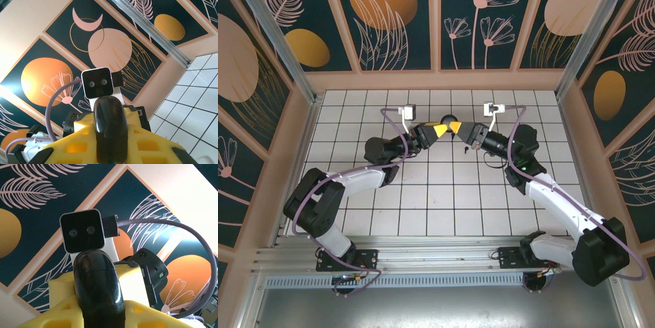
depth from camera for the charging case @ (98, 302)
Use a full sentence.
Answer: From where the picture was taken, the charging case @ (98, 302) is about 77 mm away.
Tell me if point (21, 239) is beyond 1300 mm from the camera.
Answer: No
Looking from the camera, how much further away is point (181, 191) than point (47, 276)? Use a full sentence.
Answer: The camera's distance to point (181, 191) is greater than its distance to point (47, 276) by 117 mm.
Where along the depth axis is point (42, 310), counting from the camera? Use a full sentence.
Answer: In this image, the depth of point (42, 310) is roughly 661 mm.
